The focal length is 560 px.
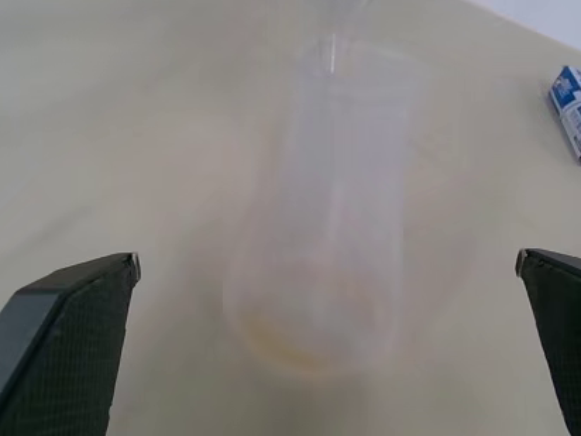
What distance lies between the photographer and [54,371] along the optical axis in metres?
0.067

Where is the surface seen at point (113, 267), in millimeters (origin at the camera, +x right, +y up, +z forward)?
(-29, -8, 92)

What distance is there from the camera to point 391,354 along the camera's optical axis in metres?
0.245

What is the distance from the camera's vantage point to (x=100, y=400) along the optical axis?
0.083 meters

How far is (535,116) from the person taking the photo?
1.662ft

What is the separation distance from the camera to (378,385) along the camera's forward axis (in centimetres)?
23.0

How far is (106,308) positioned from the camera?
86mm

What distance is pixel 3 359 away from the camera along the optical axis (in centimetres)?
6.3

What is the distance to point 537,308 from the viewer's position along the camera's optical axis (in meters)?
0.096

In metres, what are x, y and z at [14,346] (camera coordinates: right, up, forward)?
(-0.032, -0.015, 0.065)

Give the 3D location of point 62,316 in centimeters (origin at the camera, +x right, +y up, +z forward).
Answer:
(-2.9, -1.3, 7.1)

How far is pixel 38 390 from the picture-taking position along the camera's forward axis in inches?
2.52
